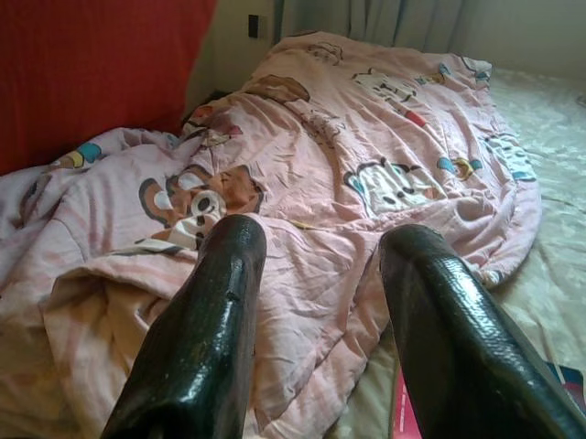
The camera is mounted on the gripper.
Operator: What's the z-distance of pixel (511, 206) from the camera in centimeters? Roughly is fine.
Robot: 64 cm.
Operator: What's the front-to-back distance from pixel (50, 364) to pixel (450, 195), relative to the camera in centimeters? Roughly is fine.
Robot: 33 cm.
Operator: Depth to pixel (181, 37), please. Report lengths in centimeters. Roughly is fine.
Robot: 62 cm.
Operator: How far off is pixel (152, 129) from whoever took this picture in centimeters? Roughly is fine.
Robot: 72 cm.
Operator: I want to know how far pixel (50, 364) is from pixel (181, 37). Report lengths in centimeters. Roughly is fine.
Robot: 53 cm.
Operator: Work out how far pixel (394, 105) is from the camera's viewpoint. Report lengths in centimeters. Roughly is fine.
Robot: 92 cm.
